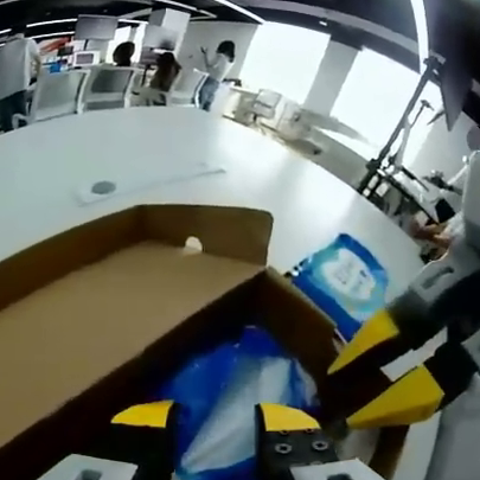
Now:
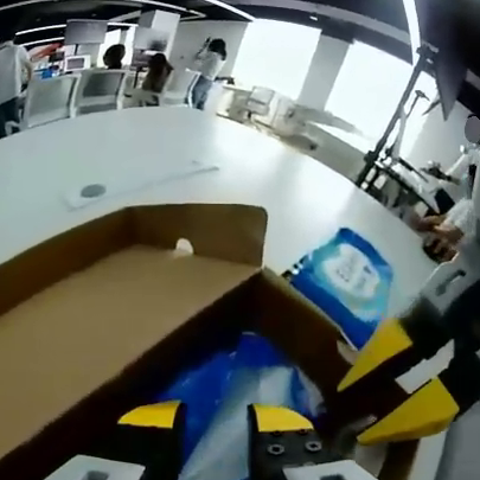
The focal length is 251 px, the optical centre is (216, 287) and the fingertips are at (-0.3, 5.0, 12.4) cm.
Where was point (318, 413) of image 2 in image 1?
[313, 403]
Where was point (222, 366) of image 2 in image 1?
[226, 355]
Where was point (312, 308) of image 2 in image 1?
[311, 306]
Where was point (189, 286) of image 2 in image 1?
[196, 282]
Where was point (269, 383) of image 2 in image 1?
[271, 372]
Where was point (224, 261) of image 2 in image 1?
[231, 259]
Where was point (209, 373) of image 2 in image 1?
[213, 362]
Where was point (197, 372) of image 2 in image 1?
[204, 359]
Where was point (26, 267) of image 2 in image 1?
[40, 257]
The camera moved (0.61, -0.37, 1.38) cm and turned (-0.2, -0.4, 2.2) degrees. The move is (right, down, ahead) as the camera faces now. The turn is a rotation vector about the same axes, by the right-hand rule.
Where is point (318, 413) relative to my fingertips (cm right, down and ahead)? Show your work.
Same point in image 1: (313, 403)
Lens distortion: too large to triangulate
Depth ≈ 14.9 cm
Right of the camera ≈ 7.1 cm
Down from the camera ≈ 8.7 cm
Offset = (right, down, depth) - fingertips = (7.1, 8.7, 14.9) - (-0.3, 5.0, 12.4) = (7.4, 3.7, 2.5) cm
Between the fingers? no
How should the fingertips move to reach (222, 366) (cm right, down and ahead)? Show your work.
Same point in image 1: (226, 355)
Lens distortion: too large to triangulate
Depth ≈ 14.4 cm
Right of the camera ≈ 0.3 cm
Down from the camera ≈ 4.7 cm
Offset = (right, down, depth) - fingertips = (0.3, 4.7, 14.4) - (-0.3, 5.0, 12.4) = (0.6, -0.3, 2.0) cm
Between the fingers? no
